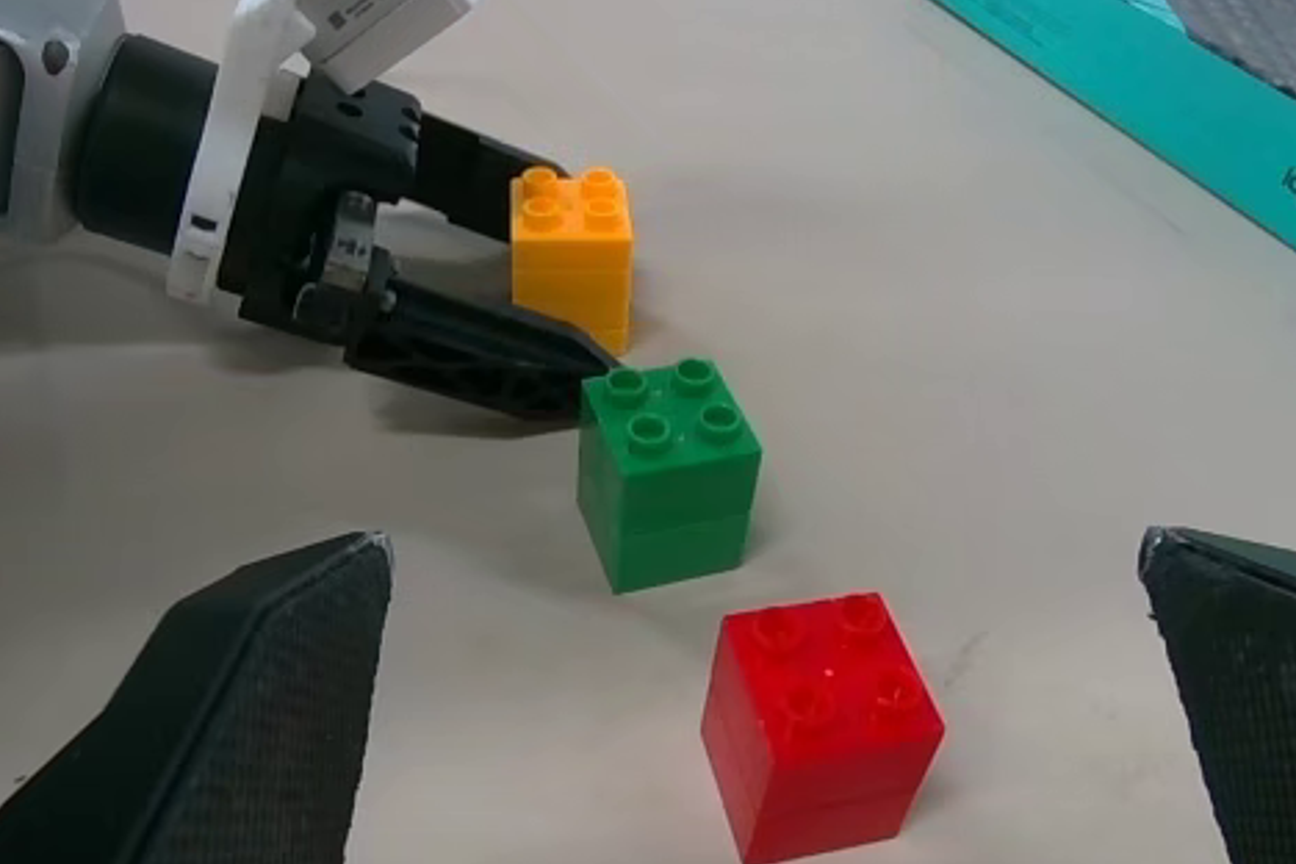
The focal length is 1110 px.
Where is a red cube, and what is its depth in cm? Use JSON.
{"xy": [823, 718], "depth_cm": 17.4}
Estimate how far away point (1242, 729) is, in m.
0.085
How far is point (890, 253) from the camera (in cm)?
34.8
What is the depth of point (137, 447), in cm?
25.6
